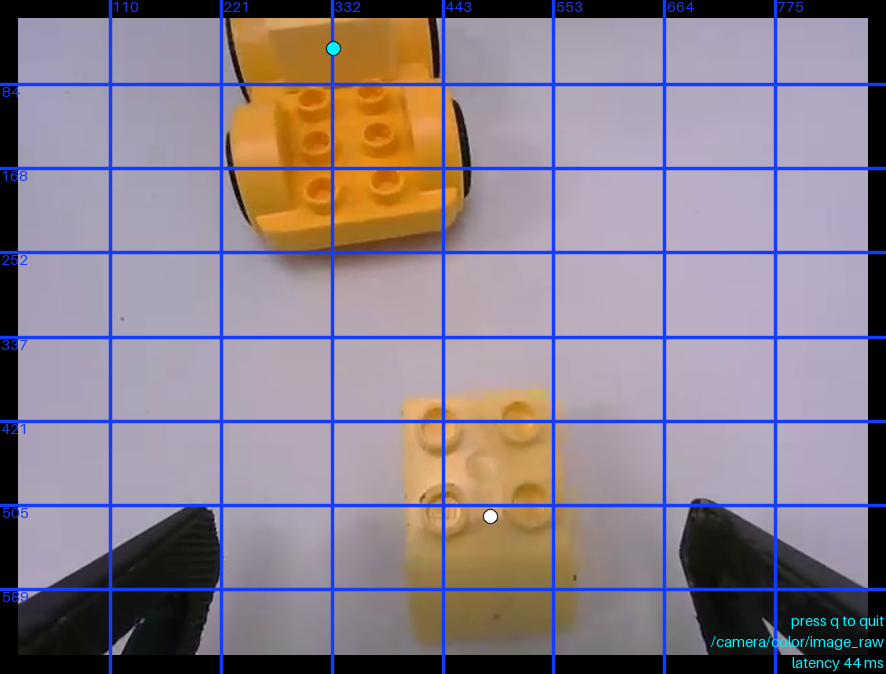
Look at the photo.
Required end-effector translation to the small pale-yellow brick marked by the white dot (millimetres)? 8 millimeters right; 2 millimeters up; 2 millimeters forward
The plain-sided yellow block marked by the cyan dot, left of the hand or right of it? left
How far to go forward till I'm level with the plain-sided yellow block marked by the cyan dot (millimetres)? 86 millimeters
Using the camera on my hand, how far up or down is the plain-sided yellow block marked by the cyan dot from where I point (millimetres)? 83 millimeters up
